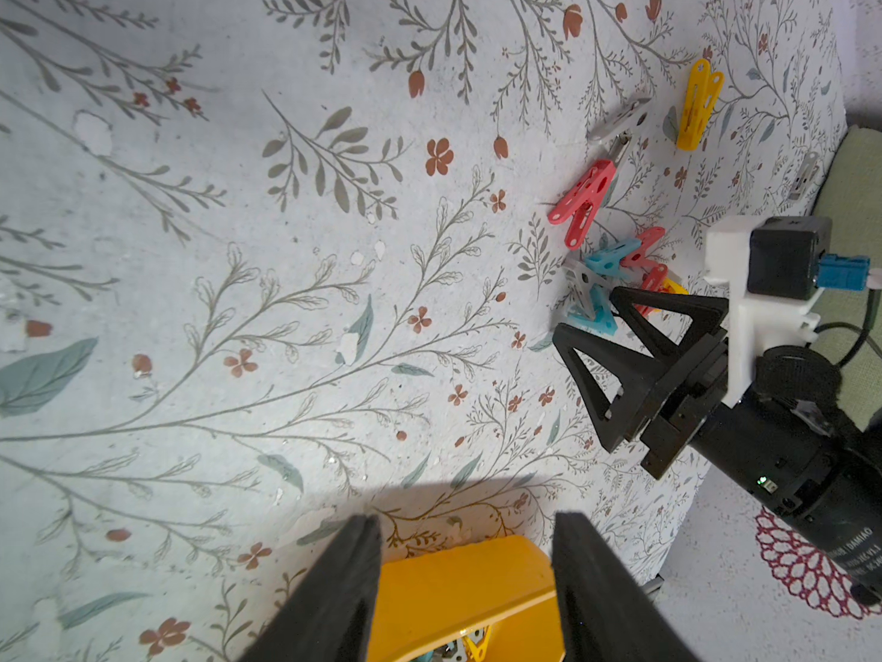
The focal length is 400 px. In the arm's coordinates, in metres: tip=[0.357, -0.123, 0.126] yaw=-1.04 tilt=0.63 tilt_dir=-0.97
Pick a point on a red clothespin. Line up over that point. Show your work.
Red clothespin: pixel (579, 206)
Where the gripper would land: (318, 329)
Error right in the picture ≈ 0.160 m
Error up in the picture ≈ 0.036 m
Picture right, in the arm's axes = (cos(yaw), sin(yaw)) = (cos(-1.04), sin(-1.04)) = (0.506, -0.862)
Picture up, in the arm's axes = (-sin(yaw), cos(yaw)) = (0.862, 0.506)
Move = error right * picture right + error up * picture up = 0.160 * (0.506, -0.862) + 0.036 * (0.862, 0.506) = (0.112, -0.120) m
Goal = tip + move = (0.357, -0.123) + (0.112, -0.120) = (0.469, -0.243) m
Length of the move = sqrt(0.112^2 + (-0.120)^2) = 0.164 m
Lined up before the move (within 0.02 m)? 0.164 >= 0.02, so no
